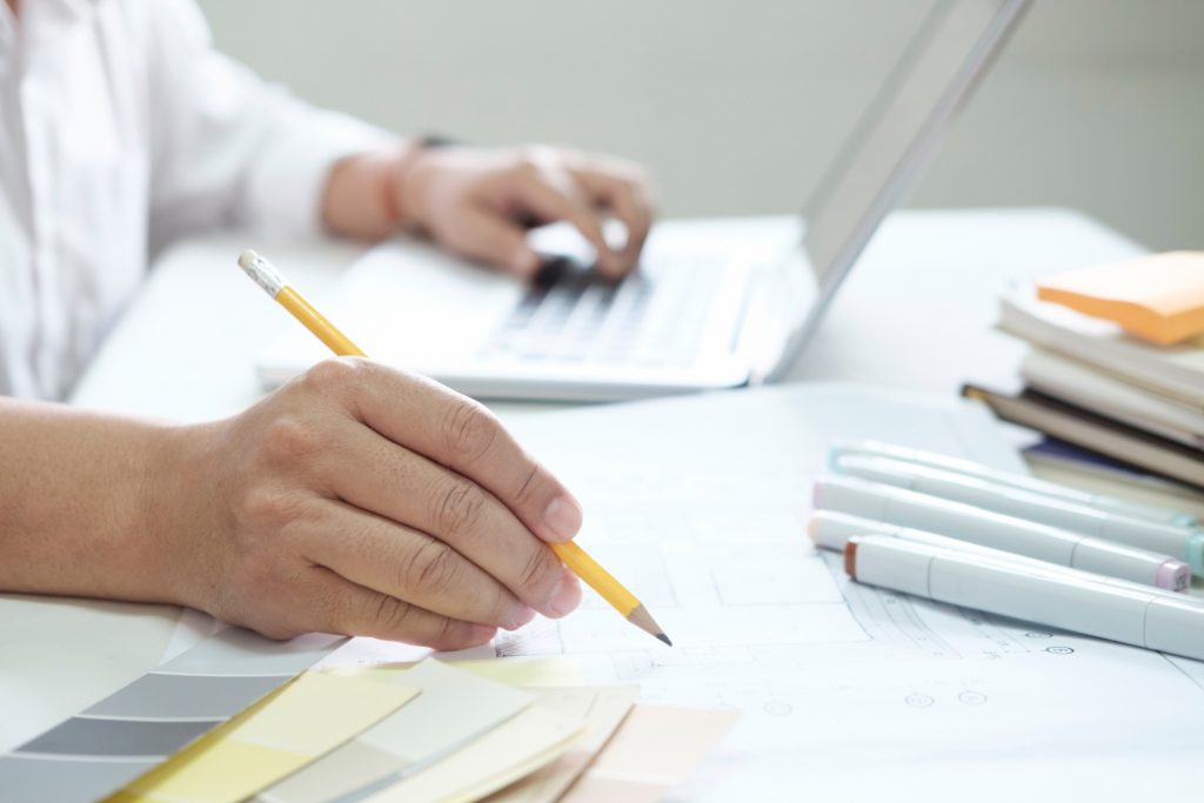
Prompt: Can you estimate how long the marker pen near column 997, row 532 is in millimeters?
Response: That's around 129 mm.

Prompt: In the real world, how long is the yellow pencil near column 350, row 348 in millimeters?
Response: It's about 197 mm long.

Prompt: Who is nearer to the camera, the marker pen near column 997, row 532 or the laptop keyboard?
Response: The marker pen is in front.

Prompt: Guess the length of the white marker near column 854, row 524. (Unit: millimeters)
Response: I'd guess 128 mm.

